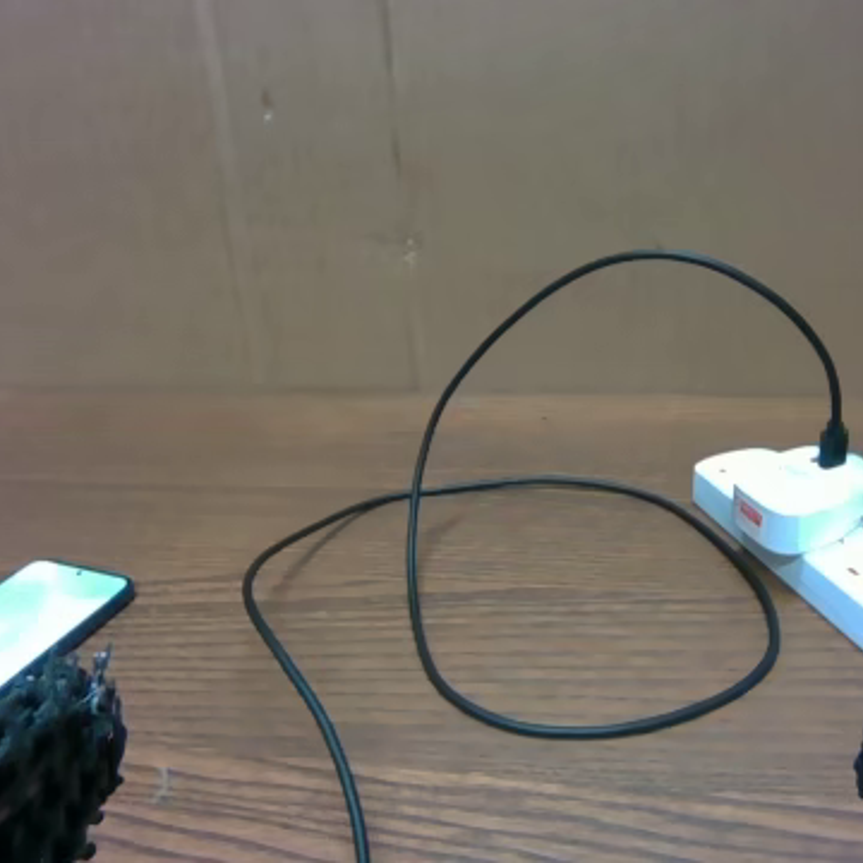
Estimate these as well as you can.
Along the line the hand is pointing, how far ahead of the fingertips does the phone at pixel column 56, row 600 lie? About 256 mm.
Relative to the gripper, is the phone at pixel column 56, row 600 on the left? Yes.
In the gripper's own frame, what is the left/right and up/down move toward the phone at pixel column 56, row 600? Left by 239 mm, down by 179 mm.
